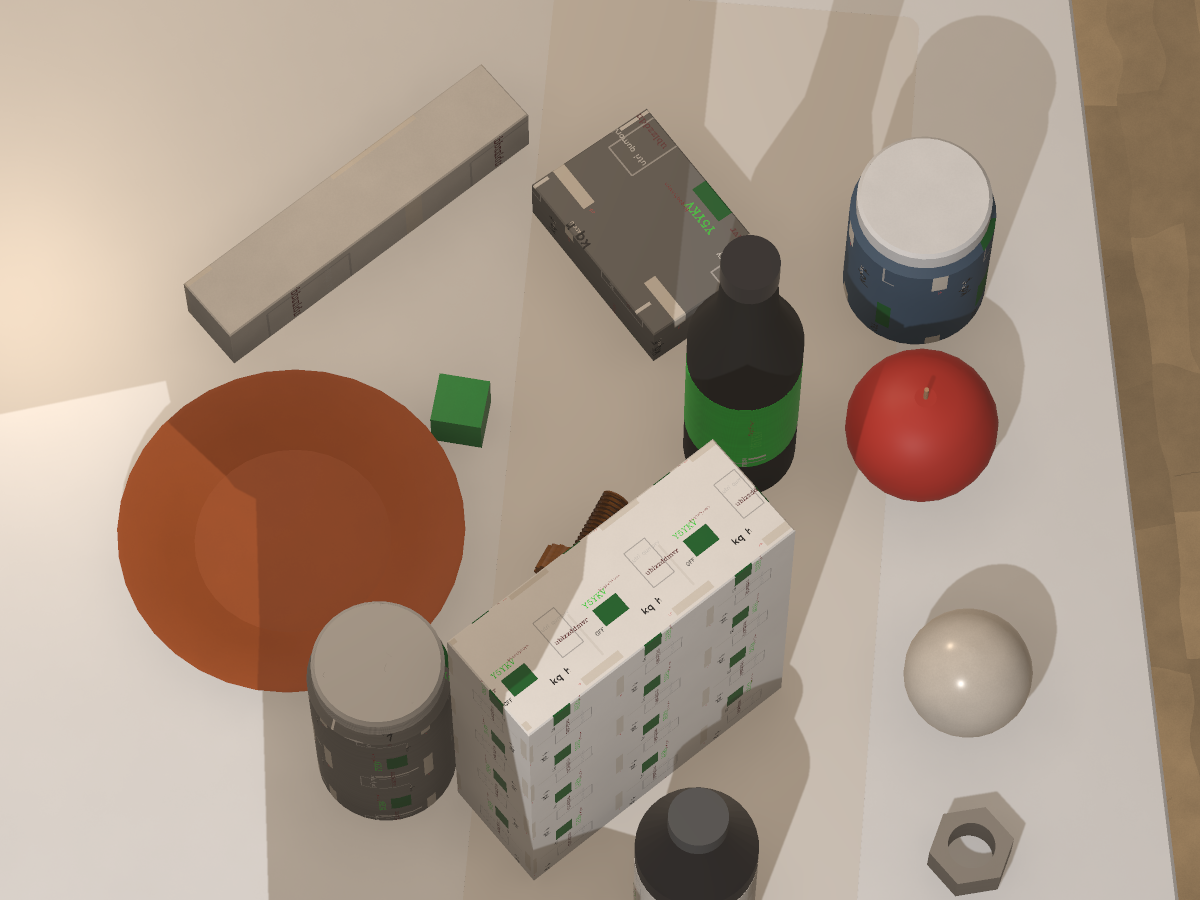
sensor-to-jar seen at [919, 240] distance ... 2.79 metres
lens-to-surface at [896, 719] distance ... 2.80 metres
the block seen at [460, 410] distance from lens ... 2.84 metres
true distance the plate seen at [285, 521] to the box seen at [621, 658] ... 0.32 metres
